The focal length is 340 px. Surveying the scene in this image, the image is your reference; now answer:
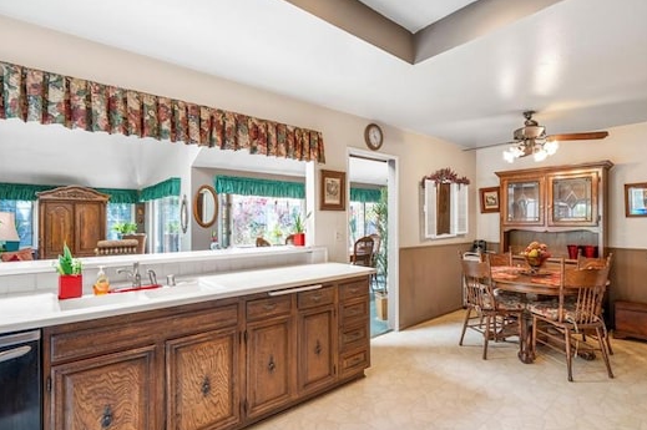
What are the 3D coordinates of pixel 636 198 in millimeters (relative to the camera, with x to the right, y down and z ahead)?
(3657, -187, 3789)

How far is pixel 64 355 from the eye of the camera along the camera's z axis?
1558mm

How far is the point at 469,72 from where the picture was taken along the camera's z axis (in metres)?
2.52

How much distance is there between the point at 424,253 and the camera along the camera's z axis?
4386 millimetres

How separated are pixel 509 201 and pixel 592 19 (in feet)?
10.00

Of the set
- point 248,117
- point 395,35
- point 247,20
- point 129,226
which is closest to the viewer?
point 247,20

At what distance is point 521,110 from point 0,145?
6104 millimetres

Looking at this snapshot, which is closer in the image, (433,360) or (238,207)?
(433,360)

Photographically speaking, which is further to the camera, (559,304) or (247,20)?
(559,304)

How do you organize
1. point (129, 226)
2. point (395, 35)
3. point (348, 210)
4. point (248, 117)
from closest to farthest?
point (395, 35) → point (248, 117) → point (348, 210) → point (129, 226)

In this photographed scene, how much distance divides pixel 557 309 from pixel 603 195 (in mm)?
1854

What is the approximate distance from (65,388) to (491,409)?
252cm

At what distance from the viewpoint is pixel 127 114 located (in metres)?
2.24

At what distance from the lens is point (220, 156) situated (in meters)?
5.23

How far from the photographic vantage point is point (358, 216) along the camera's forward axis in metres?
8.28

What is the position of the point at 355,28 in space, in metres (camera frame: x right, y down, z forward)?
(0.20, -1.11, 2.01)

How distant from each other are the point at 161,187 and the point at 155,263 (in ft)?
13.1

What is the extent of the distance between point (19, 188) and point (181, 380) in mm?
5291

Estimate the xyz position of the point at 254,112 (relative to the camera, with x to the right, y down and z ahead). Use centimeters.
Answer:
(-57, -86, 289)

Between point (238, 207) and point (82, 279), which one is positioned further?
point (238, 207)

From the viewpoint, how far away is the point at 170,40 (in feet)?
7.12

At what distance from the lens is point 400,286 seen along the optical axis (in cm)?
403

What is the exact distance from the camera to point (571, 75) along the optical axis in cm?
255
